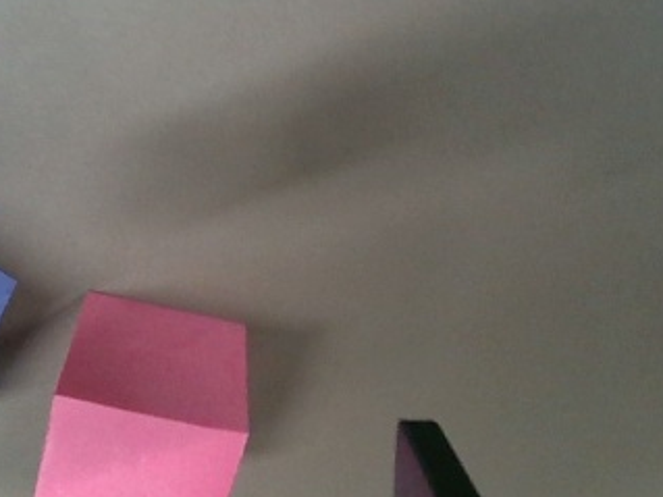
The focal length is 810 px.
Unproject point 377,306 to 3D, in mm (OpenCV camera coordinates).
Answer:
(15, 20, 300)

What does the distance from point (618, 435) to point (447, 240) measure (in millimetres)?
110

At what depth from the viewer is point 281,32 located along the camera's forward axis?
9.91 inches

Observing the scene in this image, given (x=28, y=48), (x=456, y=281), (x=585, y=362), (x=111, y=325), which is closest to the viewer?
(x=28, y=48)

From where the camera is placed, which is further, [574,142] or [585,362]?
[585,362]

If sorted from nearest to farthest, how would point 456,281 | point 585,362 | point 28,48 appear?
point 28,48
point 456,281
point 585,362

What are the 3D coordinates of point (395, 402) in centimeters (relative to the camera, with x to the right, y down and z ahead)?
(2.3, 5.7, 31.9)

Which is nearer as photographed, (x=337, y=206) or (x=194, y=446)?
(x=194, y=446)

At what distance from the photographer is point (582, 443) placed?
0.34 meters

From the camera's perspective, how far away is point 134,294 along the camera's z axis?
288 mm

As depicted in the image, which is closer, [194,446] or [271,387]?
[194,446]

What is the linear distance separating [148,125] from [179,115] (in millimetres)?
11

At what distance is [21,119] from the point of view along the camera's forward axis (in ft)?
0.84

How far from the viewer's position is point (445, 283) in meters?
0.30

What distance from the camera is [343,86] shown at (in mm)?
262

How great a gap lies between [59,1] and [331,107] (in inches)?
3.71

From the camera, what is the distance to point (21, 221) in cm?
27.1

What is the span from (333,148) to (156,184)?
61 mm

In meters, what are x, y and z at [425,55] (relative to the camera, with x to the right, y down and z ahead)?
(0.030, -0.062, 0.260)

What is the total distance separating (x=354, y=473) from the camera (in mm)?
333

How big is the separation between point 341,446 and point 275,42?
0.16 metres

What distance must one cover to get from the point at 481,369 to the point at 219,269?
0.344 ft

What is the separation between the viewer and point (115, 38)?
0.25m
